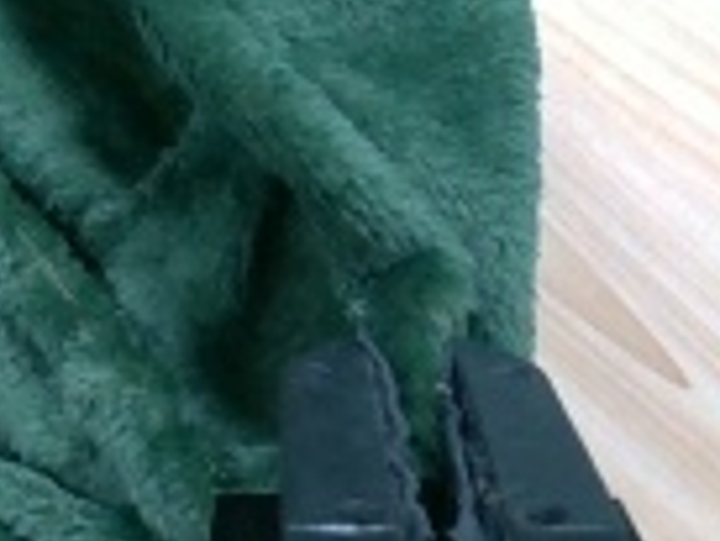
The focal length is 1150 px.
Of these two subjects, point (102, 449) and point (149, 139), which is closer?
point (102, 449)

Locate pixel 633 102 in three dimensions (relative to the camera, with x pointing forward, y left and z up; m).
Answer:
(0.327, -0.076, 0.046)

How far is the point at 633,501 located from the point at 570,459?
7.27 inches

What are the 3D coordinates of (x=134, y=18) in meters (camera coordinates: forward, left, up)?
(0.111, 0.022, 0.024)

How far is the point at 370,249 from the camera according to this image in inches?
3.71

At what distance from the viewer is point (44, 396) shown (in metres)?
0.120

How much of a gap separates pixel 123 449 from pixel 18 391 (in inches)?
0.77

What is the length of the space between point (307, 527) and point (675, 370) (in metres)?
0.220

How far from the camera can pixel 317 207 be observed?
96mm

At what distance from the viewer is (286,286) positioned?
4.47 inches

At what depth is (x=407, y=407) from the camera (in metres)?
0.096

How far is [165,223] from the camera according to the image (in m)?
0.123

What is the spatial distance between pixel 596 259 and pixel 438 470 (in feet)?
0.691

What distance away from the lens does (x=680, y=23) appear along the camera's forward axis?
0.348 metres

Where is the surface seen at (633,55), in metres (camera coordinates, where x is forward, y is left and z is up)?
(0.337, -0.078, 0.061)

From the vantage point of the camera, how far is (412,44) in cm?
10.2

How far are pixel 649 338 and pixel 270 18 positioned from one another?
0.660 ft

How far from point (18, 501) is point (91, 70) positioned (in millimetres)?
53

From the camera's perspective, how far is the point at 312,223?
9.8 cm
